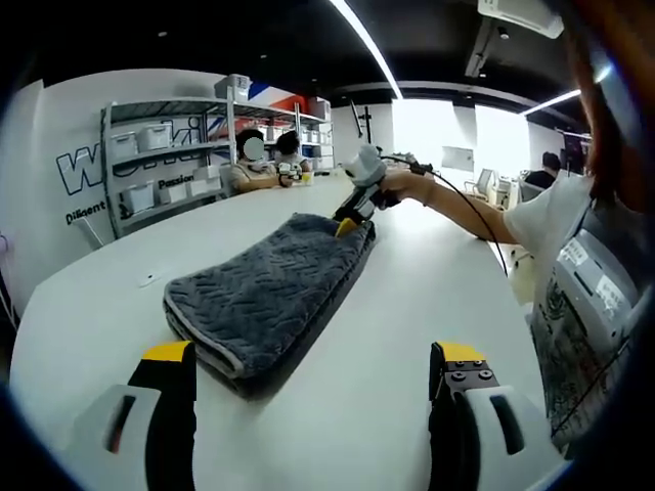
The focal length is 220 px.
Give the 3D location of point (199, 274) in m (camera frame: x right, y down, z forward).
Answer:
(-0.160, 0.036, 0.244)

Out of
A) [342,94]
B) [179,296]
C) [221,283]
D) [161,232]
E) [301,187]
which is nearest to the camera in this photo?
[179,296]

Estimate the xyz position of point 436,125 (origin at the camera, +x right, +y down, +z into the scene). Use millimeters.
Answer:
(2675, -2872, 4014)

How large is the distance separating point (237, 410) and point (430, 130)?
18.301 ft

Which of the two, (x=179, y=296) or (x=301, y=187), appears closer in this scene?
(x=179, y=296)

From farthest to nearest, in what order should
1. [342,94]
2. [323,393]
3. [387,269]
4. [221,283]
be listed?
[342,94] → [387,269] → [221,283] → [323,393]

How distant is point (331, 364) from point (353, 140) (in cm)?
553.5

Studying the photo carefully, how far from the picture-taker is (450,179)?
163.69 inches

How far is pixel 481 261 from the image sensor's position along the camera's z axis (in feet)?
1.036

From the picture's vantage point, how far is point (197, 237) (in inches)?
20.75

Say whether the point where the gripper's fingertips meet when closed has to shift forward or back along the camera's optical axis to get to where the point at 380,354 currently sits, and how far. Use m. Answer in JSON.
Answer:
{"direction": "forward", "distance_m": 0.054}

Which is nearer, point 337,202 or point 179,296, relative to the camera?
point 179,296

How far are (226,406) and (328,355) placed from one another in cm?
10.4

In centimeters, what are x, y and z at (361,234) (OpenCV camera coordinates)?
(6.6, -2.1, 37.0)

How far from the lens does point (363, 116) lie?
1927mm

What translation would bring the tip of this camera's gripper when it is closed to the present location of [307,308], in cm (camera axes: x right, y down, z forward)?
(-1.3, 1.0, 8.2)

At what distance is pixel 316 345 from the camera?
0.639 feet

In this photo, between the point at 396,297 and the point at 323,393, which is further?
the point at 396,297

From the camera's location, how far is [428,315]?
21.8 cm

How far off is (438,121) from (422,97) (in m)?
0.713

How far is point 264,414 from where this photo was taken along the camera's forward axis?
0.124 metres

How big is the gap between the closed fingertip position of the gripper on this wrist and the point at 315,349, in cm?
8.2

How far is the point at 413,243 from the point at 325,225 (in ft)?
0.589

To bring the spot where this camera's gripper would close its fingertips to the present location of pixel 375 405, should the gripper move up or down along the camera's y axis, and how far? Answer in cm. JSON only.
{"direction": "down", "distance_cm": 7.1}

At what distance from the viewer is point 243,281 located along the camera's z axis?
244 mm

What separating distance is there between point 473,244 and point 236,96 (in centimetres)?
301.7

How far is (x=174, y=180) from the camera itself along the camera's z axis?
222.2 centimetres
